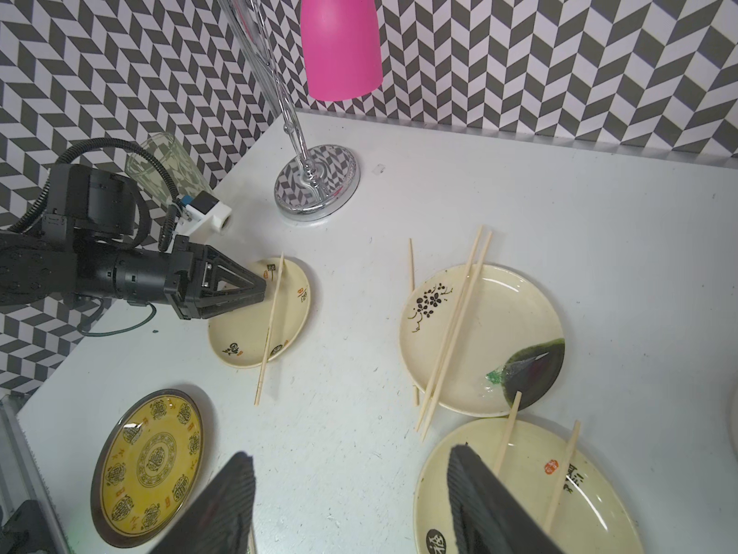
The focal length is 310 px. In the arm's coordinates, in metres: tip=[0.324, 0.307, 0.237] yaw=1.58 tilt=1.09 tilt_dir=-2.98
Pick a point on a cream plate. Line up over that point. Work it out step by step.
Cream plate: pixel (592, 526)
Going straight down, the gripper lands at: (403, 500)
Offset right in the image ≈ 0.138 m
Offset up in the image ≈ -0.015 m
Image right, in the arm's axes = (cos(yaw), sin(yaw)) = (cos(1.58), sin(1.58)) = (-0.009, 1.000)
Image up, in the arm's axes = (-sin(yaw), cos(yaw)) = (-1.000, -0.009)
Move = offset right × image right + offset up × image up = 0.138 × (-0.009, 1.000) + (-0.015) × (-1.000, -0.009) = (0.014, 0.138) m
Target = tip + move = (0.324, 0.307) + (0.014, 0.138) = (0.338, 0.445) m
Length of the move = √(0.014² + 0.138²) = 0.139 m
Lined up already (within 0.02 m)? 0.139 ≥ 0.02, so no
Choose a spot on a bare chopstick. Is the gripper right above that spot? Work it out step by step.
Bare chopstick: pixel (282, 252)
Going straight down, the gripper lands at: (403, 500)
Offset right in the image ≈ -0.137 m
Offset up in the image ≈ 0.289 m
Image right, in the arm's axes = (cos(yaw), sin(yaw)) = (cos(1.58), sin(1.58)) = (-0.009, 1.000)
Image up, in the arm's axes = (-sin(yaw), cos(yaw)) = (-1.000, -0.009)
Move = offset right × image right + offset up × image up = -0.137 × (-0.009, 1.000) + 0.289 × (-1.000, -0.009) = (-0.288, -0.140) m
Target = tip + move = (0.324, 0.307) + (-0.288, -0.140) = (0.036, 0.167) m
Length of the move = √((-0.288)² + (-0.140)²) = 0.320 m
Lined up (within 0.02 m)? 0.320 ≥ 0.02, so no
